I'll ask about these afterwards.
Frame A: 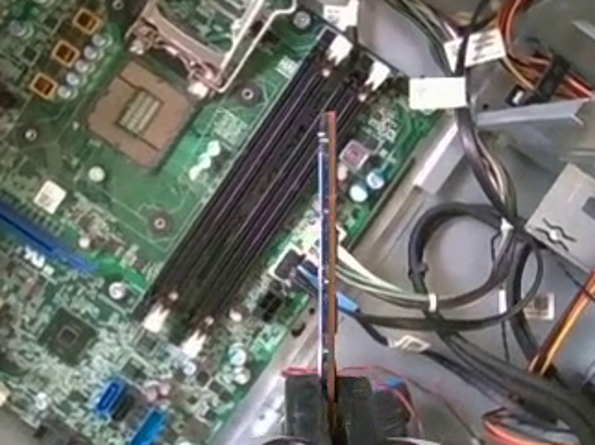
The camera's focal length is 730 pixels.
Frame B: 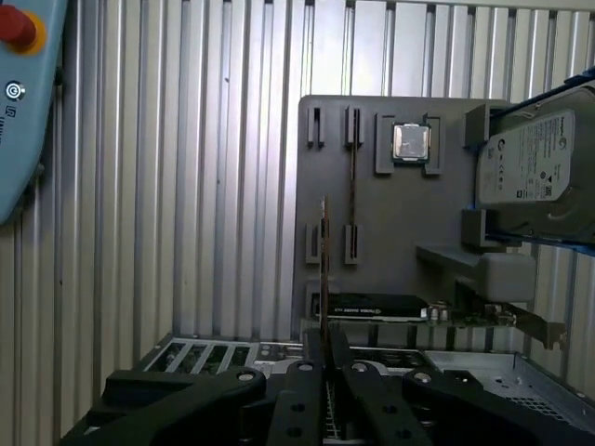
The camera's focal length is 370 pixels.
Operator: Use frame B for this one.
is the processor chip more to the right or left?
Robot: right
